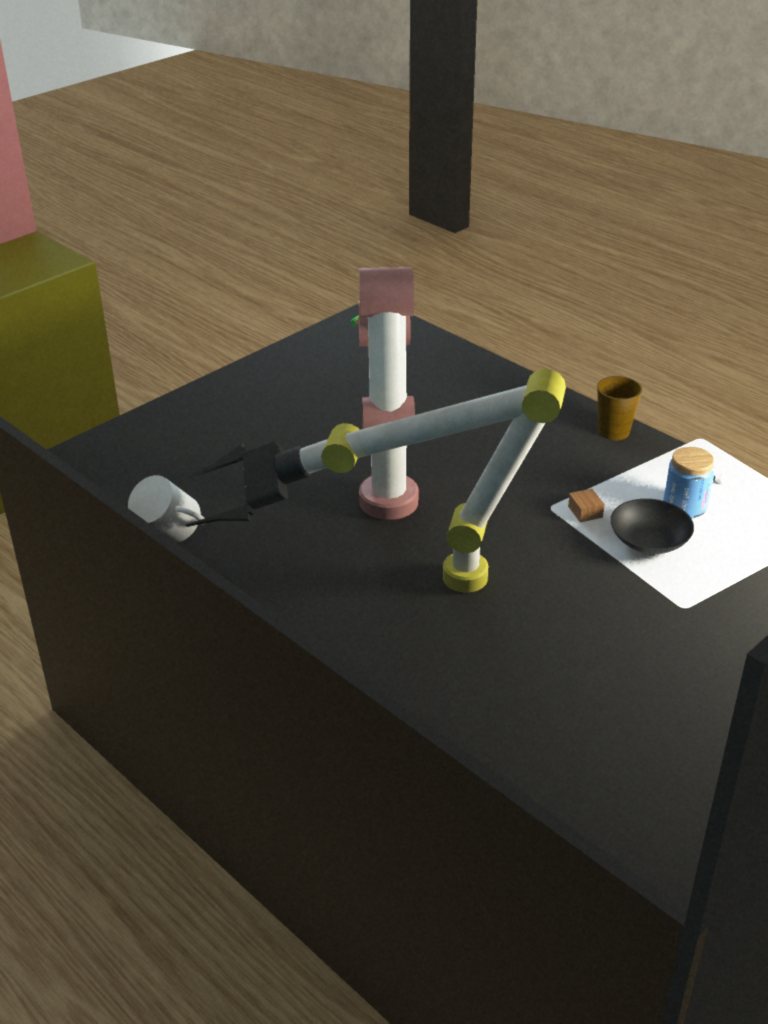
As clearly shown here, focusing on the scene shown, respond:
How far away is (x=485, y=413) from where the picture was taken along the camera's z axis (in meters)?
1.921

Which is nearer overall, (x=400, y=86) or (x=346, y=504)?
(x=346, y=504)

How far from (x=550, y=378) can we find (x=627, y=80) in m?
4.046

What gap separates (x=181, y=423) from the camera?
253.4cm

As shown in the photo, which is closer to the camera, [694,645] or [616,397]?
[694,645]

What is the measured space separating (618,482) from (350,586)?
57.9cm

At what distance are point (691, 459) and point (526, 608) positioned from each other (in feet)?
1.391

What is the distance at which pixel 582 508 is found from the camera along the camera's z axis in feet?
7.377

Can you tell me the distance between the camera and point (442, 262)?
4.571 m

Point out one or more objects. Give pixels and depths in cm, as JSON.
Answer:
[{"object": "cup", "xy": [617, 406], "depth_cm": 241.6}, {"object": "jar", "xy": [690, 480], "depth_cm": 221.4}]

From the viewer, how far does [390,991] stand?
2.141 m

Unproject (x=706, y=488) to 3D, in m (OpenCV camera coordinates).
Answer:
(0.573, -0.042, 2.232)

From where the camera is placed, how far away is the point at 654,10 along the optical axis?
17.216 ft

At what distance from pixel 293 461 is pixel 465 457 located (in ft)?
1.508

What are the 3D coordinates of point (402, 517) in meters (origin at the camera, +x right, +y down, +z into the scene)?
(0.034, 0.010, 2.275)

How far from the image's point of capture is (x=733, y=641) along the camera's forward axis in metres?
2.016

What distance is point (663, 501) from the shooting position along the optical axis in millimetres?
2252

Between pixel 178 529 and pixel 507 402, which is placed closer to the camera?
pixel 507 402
